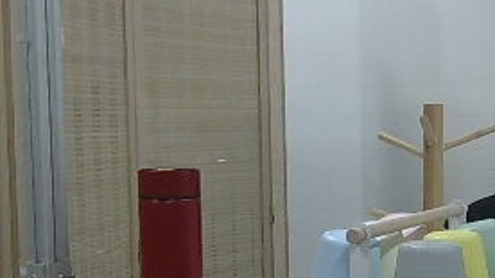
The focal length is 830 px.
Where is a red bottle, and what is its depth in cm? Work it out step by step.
Position in the image: (169, 191)
Endpoints: (141, 235), (200, 234)
Size in pixels = √((200 - 141)² + (235 - 234)²) = 59 px
Actual size ≈ 5.8 cm
Depth = focal length · actual size / size in pixels = 830 · 5.8 / 59 = 81.6 cm
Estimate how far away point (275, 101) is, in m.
2.053
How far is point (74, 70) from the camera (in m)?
1.528
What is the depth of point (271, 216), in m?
2.046
